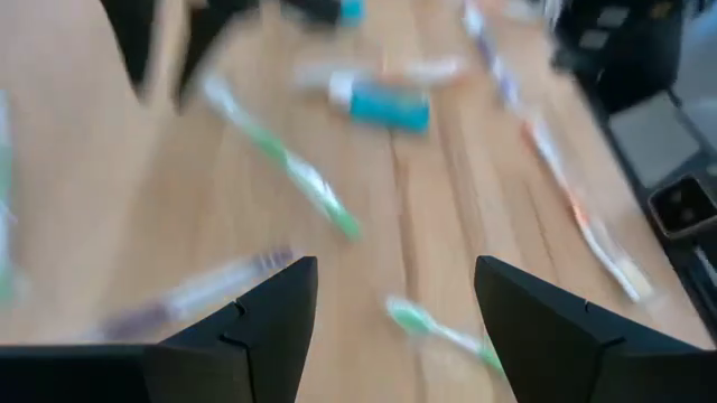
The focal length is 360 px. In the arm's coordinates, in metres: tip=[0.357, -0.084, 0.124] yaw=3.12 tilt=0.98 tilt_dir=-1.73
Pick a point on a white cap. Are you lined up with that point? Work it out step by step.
White cap: pixel (342, 80)
Going straight down, the gripper lands at: (335, 361)
Error right in the picture ~ -0.005 m
Error up in the picture ~ 0.249 m
Picture right, in the arm's axes = (cos(yaw), sin(yaw)) = (cos(3.12), sin(3.12)) = (-1.000, 0.022)
Picture up, in the arm's axes = (-sin(yaw), cos(yaw)) = (-0.022, -1.000)
Move = error right * picture right + error up * picture up = -0.005 * (-1.000, 0.022) + 0.249 * (-0.022, -1.000) = (0.000, -0.249) m
Goal = tip + move = (0.357, -0.084) + (0.000, -0.249) = (0.357, -0.333) m
Distance to move = sqrt(0.000**2 + (-0.249)**2) = 0.249 m
Lined up (within 0.02 m)? 0.249 >= 0.02, so no
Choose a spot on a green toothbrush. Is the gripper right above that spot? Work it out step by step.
Green toothbrush: pixel (409, 315)
Going straight down, the gripper lands at: (335, 361)
Error right in the picture ~ 0.045 m
Error up in the picture ~ 0.030 m
Picture right, in the arm's axes = (cos(yaw), sin(yaw)) = (cos(3.12), sin(3.12)) = (-1.000, 0.022)
Picture up, in the arm's axes = (-sin(yaw), cos(yaw)) = (-0.022, -1.000)
Move = error right * picture right + error up * picture up = 0.045 * (-1.000, 0.022) + 0.030 * (-0.022, -1.000) = (-0.046, -0.029) m
Goal = tip + move = (0.357, -0.084) + (-0.046, -0.029) = (0.311, -0.113) m
Distance to move = sqrt((-0.046)**2 + (-0.029)**2) = 0.054 m
Lined up (within 0.02 m)? 0.054 >= 0.02, so no
